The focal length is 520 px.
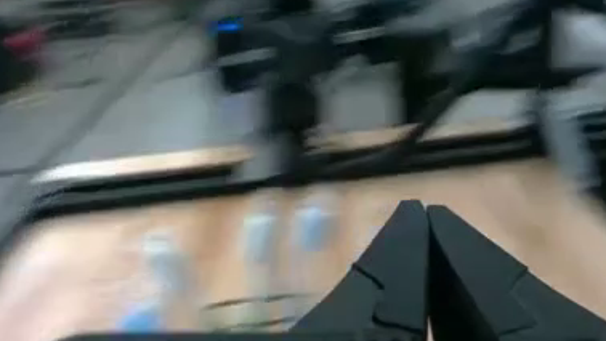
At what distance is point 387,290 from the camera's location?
6.9 centimetres

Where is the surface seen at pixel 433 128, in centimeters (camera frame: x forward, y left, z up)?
(76.5, -19.8, 6.3)

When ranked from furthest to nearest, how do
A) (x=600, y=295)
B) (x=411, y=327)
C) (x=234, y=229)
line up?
(x=234, y=229), (x=600, y=295), (x=411, y=327)

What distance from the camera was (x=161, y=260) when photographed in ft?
2.086

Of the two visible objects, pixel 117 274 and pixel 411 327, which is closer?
pixel 411 327

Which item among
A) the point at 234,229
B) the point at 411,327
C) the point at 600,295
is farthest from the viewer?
the point at 234,229

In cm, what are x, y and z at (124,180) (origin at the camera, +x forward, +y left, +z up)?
(78.1, 24.9, -1.2)

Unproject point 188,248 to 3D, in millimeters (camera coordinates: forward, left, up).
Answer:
(648, 132, -92)

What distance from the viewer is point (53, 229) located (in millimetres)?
724

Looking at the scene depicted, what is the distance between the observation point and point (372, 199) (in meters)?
0.698

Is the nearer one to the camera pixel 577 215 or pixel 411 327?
pixel 411 327

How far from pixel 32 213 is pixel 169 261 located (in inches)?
9.61

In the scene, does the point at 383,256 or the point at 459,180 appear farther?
the point at 459,180

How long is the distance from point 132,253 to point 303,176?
9.47 inches

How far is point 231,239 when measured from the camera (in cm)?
65.3

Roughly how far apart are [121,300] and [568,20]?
635 mm

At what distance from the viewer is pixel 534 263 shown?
0.537 meters

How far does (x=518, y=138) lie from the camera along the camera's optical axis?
29.73 inches

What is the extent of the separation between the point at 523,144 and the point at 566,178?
0.296ft

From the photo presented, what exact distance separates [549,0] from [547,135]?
20.0 centimetres

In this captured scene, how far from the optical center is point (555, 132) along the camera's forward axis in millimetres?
711

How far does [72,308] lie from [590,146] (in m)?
0.723

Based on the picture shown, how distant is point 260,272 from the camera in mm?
589
